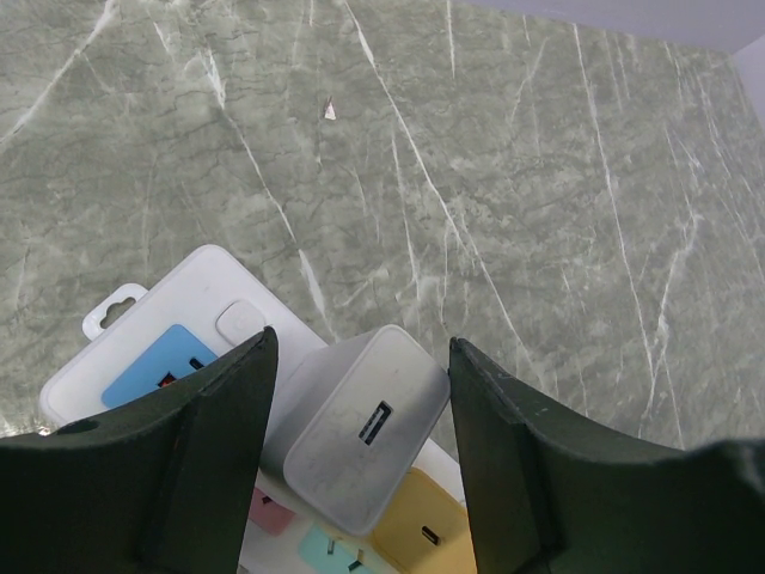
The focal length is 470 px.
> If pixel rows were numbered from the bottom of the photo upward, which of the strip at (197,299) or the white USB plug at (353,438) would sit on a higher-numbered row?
the strip
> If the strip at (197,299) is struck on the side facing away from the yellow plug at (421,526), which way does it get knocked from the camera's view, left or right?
right
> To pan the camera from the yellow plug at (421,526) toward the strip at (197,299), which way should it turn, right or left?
left
